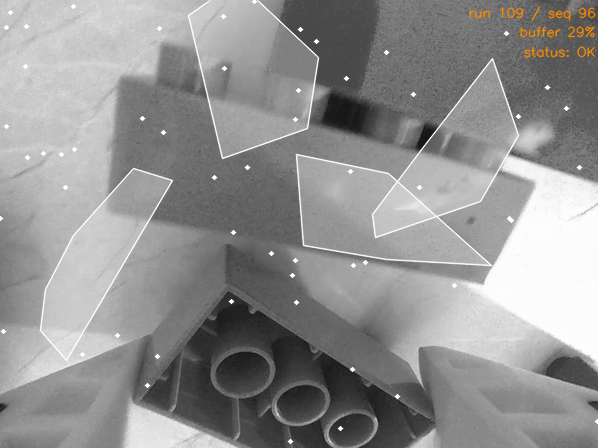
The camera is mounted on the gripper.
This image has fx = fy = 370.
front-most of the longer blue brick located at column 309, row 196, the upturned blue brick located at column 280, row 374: The longer blue brick.
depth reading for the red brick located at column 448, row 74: 49 millimetres.
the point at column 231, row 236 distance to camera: 89 millimetres.
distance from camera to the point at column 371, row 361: 82 millimetres.
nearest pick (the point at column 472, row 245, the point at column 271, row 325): The point at column 472, row 245.
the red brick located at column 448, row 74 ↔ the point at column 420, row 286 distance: 65 millimetres.
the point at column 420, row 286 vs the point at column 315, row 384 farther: The point at column 420, row 286.
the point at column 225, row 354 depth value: 73 millimetres.
